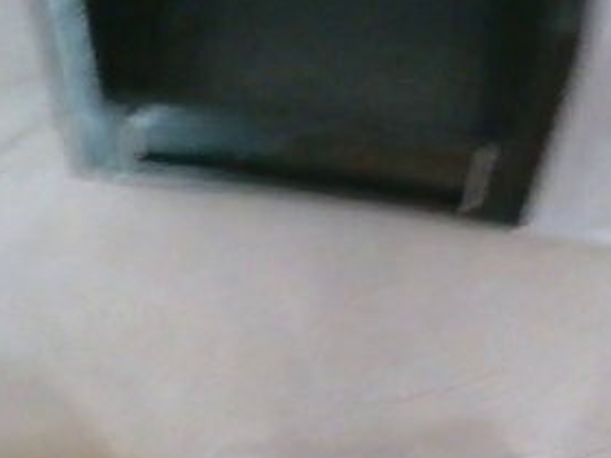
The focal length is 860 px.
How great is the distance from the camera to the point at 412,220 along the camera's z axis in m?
0.26

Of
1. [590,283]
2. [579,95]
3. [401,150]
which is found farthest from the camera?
[590,283]

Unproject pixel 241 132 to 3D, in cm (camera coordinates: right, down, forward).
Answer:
(-1.5, -2.4, 22.0)

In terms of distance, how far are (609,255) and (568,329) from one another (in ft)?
0.09

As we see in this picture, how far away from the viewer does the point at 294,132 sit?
219 mm

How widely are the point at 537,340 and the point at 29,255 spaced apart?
154 millimetres

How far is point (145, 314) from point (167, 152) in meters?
0.06

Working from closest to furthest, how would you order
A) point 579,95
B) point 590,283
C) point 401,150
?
point 579,95
point 401,150
point 590,283

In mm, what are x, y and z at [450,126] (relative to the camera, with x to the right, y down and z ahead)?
(44, -31, 257)

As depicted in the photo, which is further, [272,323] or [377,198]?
[272,323]

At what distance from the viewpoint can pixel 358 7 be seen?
0.26 meters

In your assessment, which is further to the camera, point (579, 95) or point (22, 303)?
point (22, 303)

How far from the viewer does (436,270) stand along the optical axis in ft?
0.84

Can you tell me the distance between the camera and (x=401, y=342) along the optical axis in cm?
25.7

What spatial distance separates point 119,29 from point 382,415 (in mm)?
131

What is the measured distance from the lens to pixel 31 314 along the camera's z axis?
0.27 metres

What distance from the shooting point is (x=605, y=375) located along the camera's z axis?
253 millimetres

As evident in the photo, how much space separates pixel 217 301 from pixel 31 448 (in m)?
0.07

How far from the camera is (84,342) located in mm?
263

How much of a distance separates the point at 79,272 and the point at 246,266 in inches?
1.94

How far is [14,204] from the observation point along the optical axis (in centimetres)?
26.6

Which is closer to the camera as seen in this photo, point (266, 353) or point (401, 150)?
point (401, 150)

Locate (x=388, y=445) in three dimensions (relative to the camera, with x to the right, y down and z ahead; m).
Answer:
(0.025, 0.065, 0.256)
